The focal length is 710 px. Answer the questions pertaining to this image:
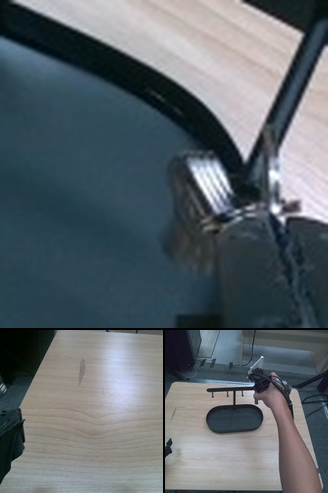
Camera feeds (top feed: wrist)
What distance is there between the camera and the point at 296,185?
0.34m

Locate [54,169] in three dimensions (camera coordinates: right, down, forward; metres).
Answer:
(-0.047, 0.003, 0.318)

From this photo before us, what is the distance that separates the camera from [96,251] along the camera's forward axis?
0.32 metres

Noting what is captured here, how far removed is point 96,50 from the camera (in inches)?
12.95

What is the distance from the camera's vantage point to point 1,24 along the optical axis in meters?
0.32

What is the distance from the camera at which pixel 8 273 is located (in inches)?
12.07

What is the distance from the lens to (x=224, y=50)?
0.34 metres

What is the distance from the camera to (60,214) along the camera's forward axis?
0.32 metres

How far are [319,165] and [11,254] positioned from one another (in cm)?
15.0

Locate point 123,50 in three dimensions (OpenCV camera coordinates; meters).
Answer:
(-0.018, -0.051, 0.336)

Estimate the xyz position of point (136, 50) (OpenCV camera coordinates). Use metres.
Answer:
(-0.012, -0.051, 0.338)

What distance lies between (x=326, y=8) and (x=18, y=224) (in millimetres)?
195

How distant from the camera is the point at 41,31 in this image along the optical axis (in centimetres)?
32.5

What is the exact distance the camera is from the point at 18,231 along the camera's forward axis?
0.31 meters

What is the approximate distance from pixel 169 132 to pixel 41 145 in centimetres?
5.7

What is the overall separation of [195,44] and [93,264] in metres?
0.11
